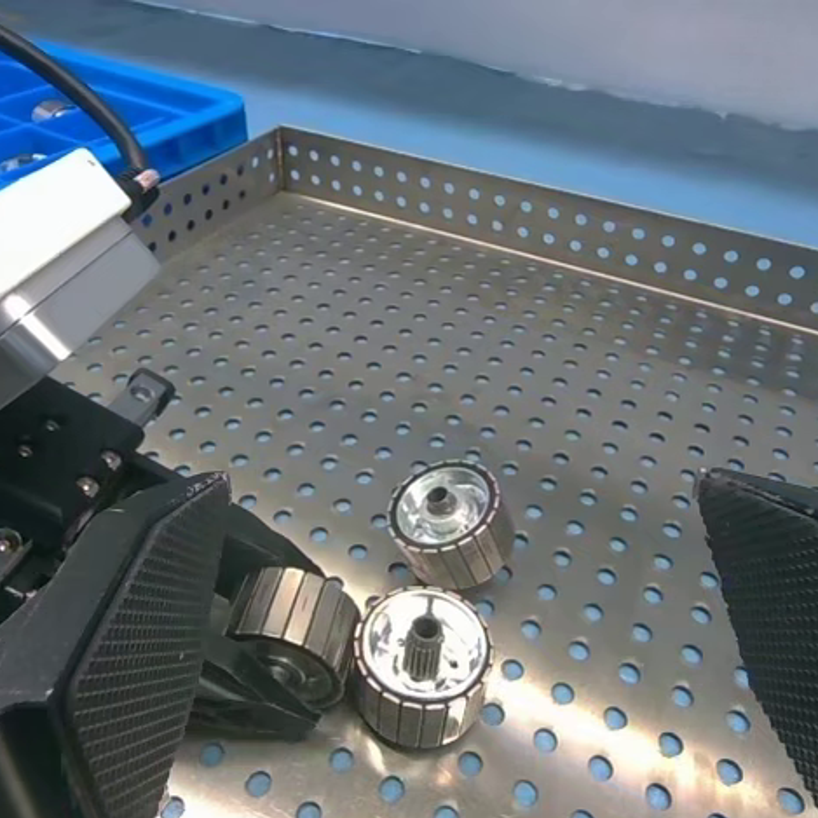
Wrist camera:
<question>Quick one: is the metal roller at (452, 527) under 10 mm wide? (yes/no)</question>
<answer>No.</answer>
